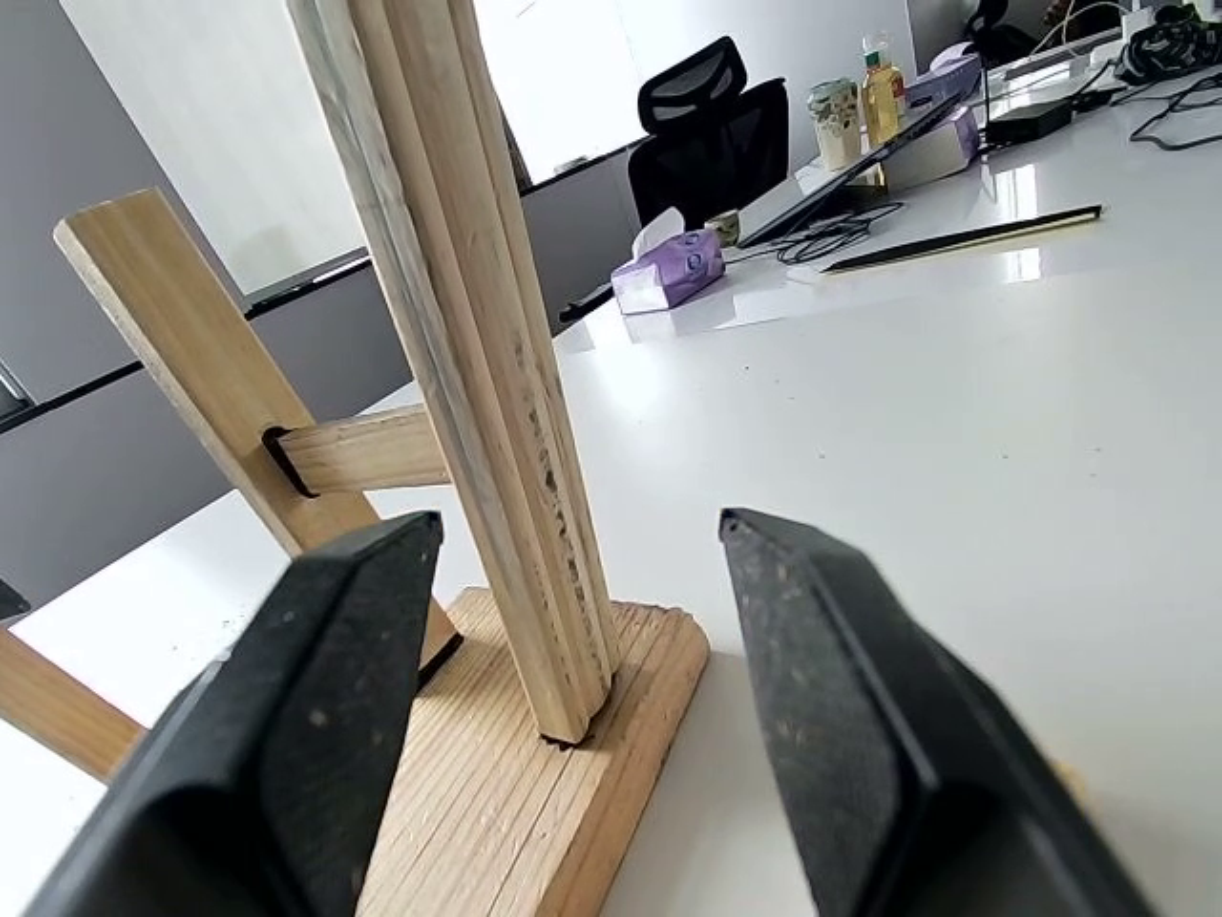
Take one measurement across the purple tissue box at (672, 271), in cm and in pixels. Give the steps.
Physical size ≈ 14.6 cm
Opposite edges: (618, 299), (720, 248)
Size in pixels = sqrt((720 - 618)^2 + (299 - 248)^2) = 114 px
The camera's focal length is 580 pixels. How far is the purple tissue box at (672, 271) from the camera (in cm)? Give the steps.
Distance = focal length * physical size / size in pixels = 580 * 14.6 / 114 = 74.3 cm
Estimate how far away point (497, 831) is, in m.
0.175
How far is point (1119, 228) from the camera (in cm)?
42.1
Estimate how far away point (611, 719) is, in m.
0.194
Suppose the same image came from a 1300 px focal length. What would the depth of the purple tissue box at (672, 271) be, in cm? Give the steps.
Distance = focal length * physical size / size in pixels = 1300 * 14.6 / 114 = 166.5 cm
